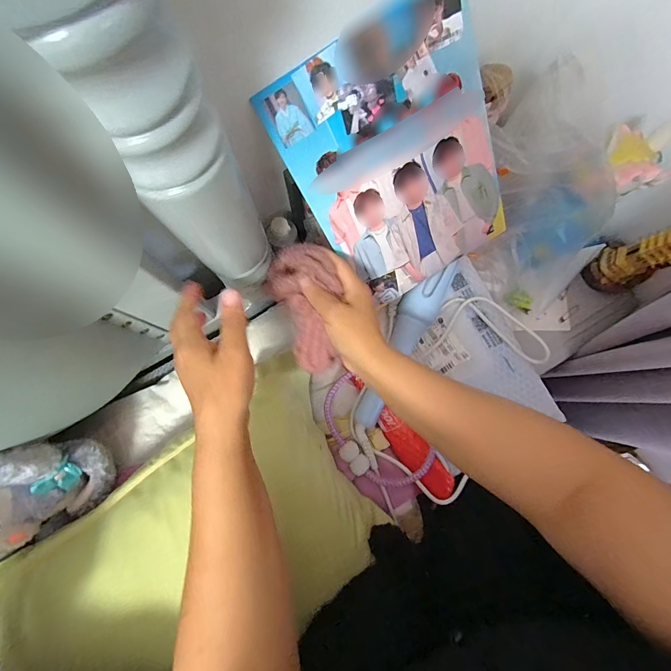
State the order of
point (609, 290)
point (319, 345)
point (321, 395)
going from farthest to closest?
point (609, 290)
point (321, 395)
point (319, 345)

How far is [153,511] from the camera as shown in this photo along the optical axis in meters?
0.383

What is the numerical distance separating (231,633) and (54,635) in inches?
9.35

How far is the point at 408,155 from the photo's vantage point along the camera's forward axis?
35.9 cm

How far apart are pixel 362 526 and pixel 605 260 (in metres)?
0.523

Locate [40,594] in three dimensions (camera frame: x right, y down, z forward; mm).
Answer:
(-307, 268, 368)

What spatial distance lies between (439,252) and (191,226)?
30.0 centimetres

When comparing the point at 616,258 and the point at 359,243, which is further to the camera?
the point at 616,258

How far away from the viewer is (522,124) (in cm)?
44.9

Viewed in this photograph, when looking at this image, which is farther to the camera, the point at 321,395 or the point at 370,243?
the point at 321,395

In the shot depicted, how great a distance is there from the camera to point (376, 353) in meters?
0.352

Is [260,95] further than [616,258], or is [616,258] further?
[616,258]

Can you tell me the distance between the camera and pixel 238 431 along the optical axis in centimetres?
28.0

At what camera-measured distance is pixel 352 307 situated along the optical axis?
1.188ft

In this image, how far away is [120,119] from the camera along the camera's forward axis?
15.9 cm

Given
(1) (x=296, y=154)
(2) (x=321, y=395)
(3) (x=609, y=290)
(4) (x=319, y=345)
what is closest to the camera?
(1) (x=296, y=154)

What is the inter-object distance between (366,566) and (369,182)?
421 millimetres

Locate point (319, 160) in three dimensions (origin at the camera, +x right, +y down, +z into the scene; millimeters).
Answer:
(-16, -173, 337)

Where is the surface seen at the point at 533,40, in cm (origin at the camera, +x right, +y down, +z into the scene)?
(29.6, -44.3, 51.8)

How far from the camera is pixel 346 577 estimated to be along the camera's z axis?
392 mm

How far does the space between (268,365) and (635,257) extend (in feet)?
1.777

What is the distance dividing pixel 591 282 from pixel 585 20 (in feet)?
1.187

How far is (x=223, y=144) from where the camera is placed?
0.713 ft
